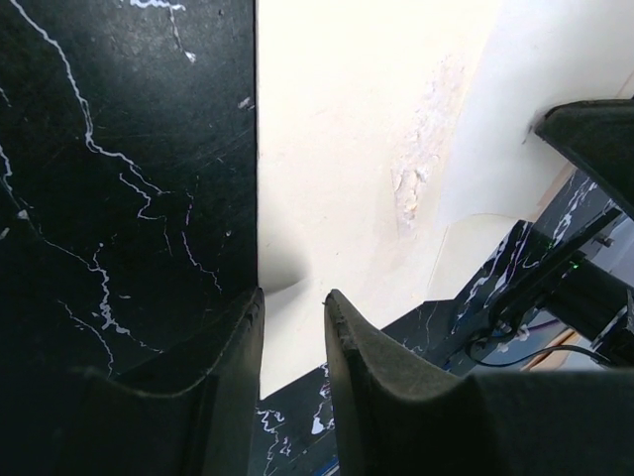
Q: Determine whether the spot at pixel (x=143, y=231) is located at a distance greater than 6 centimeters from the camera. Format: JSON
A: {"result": true}
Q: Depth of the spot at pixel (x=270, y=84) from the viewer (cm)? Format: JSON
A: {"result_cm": 10.6}
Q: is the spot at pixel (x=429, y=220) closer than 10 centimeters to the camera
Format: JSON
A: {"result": false}
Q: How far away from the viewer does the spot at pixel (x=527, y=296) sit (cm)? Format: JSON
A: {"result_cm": 39.2}
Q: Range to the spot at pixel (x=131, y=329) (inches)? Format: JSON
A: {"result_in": 4.8}
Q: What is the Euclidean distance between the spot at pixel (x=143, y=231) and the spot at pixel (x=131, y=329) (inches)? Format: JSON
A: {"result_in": 1.3}
